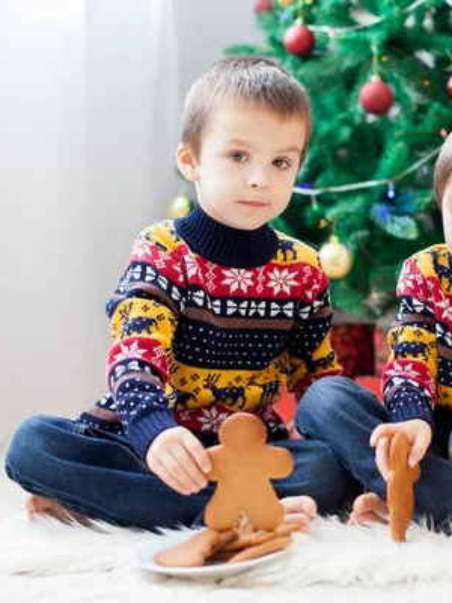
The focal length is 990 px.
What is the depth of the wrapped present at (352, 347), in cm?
231.2
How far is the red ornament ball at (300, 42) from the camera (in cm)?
202.9
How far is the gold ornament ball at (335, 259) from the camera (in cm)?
194.8
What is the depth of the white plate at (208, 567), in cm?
94.1
